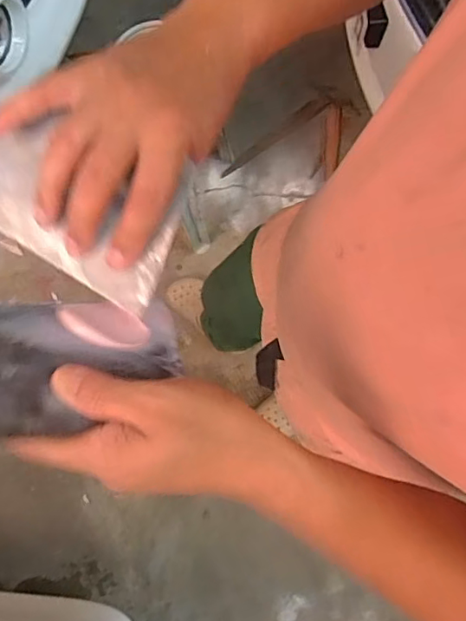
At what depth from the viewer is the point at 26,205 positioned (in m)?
0.344

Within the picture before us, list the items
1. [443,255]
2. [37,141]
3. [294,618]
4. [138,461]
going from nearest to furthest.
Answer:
[138,461] → [443,255] → [37,141] → [294,618]

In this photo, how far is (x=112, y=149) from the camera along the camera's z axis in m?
0.297

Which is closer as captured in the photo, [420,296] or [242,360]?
[420,296]

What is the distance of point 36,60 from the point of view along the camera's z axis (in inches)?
41.97

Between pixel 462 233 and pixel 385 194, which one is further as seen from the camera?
pixel 385 194

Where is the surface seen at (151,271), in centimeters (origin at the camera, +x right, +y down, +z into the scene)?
(-5.0, -2.4, 33.1)

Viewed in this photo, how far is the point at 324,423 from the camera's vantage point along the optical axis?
547mm

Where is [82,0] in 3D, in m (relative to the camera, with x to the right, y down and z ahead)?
(-0.316, -0.649, 1.138)

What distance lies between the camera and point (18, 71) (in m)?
1.034

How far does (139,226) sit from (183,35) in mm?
120

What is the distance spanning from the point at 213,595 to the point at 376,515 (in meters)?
1.337

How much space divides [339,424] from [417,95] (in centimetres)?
29.0

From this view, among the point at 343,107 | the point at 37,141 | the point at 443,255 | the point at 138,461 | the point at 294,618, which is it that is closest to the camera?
the point at 138,461

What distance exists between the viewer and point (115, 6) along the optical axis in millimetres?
1758

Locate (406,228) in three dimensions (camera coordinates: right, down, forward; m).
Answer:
(0.108, -0.051, 0.335)

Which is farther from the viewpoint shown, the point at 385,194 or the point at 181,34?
the point at 385,194

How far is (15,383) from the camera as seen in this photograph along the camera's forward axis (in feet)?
0.937

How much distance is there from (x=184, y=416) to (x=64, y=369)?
0.073 meters

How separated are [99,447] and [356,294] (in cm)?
20.4

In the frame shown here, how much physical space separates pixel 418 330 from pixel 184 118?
0.184 m

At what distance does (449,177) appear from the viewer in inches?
12.01

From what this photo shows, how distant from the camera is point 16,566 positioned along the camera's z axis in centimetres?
149.5
